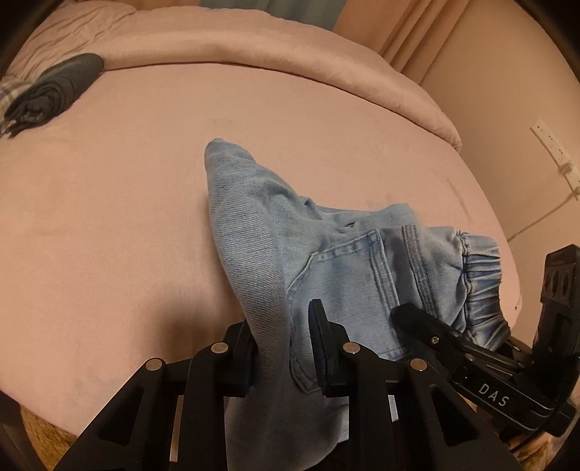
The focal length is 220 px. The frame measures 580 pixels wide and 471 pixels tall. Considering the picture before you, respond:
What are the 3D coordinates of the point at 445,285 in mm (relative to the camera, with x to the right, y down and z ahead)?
(131, 31, 156)

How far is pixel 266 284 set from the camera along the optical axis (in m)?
0.105

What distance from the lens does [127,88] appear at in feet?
0.812

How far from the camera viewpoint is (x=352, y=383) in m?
0.064

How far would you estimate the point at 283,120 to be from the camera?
304 mm

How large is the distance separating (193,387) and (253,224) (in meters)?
0.081

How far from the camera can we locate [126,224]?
0.160 meters

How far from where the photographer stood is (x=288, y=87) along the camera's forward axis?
1.232 ft

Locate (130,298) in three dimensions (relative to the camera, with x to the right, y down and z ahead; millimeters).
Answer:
(-120, 38, 137)

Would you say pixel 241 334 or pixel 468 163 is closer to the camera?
pixel 241 334

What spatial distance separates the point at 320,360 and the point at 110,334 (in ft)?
0.493

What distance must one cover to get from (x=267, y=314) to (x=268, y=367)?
0.083 feet

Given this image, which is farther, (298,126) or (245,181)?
(298,126)

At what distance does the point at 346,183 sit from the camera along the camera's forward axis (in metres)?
0.273

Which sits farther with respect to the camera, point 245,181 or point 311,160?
point 311,160

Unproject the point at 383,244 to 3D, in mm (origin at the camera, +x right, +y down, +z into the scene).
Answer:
(76, -4, 173)

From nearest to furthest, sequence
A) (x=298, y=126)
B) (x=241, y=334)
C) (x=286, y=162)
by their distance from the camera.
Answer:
(x=241, y=334), (x=286, y=162), (x=298, y=126)

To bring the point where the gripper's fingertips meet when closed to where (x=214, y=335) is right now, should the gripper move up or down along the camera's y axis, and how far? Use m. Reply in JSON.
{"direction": "down", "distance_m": 0.028}

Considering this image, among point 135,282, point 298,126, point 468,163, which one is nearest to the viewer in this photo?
point 135,282

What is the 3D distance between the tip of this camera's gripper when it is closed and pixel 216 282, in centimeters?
6.8

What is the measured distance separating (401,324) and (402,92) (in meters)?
0.659

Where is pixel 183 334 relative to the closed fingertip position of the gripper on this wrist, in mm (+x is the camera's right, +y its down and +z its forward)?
(-76, 26, 10)

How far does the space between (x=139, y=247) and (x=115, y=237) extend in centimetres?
2.7

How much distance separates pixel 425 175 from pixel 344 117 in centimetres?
20.3

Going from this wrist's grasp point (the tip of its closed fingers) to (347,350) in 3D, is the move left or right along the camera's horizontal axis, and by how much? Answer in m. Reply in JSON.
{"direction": "right", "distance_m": 0.021}

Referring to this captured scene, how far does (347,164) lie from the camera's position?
296mm

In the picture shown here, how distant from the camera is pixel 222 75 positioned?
33.3cm
